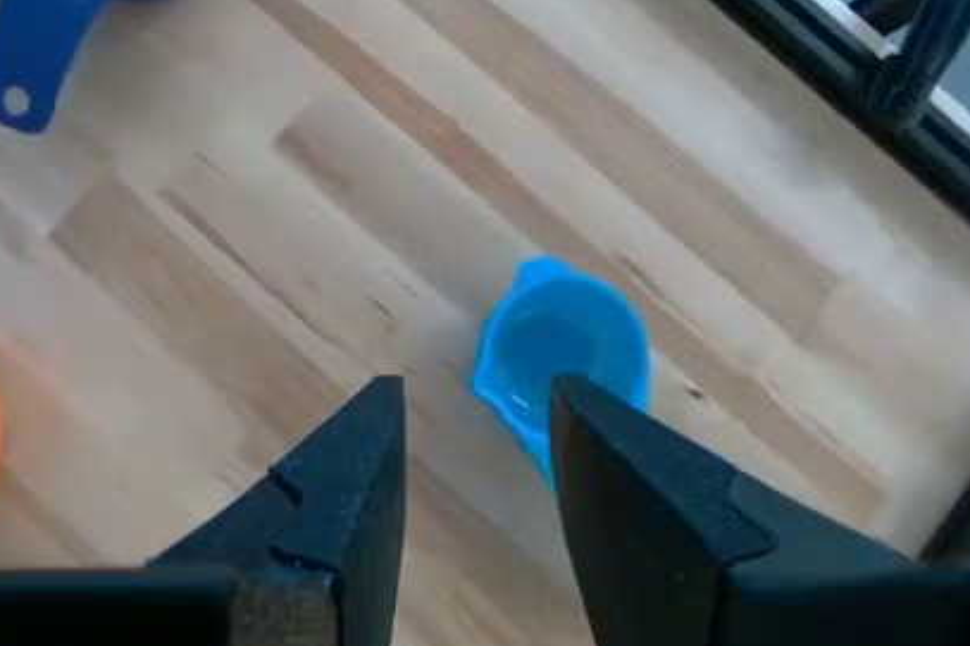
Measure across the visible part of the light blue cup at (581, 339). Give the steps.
Physical size ~ 6.7 cm
Endpoints: (496, 410), (628, 301)
Apparent size = sqrt((628 - 496)**2 + (410 - 301)**2) = 171 px
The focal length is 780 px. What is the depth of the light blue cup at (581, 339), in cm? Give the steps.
Distance from the camera = focal length * physical size / apparent size = 780 * 6.7 / 171 = 30.6 cm
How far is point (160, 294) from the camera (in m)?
0.324
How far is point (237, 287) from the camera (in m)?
0.327
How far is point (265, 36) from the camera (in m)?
0.338
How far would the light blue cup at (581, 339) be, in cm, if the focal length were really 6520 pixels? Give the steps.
Distance from the camera = focal length * physical size / apparent size = 6520 * 6.7 / 171 = 255.5 cm
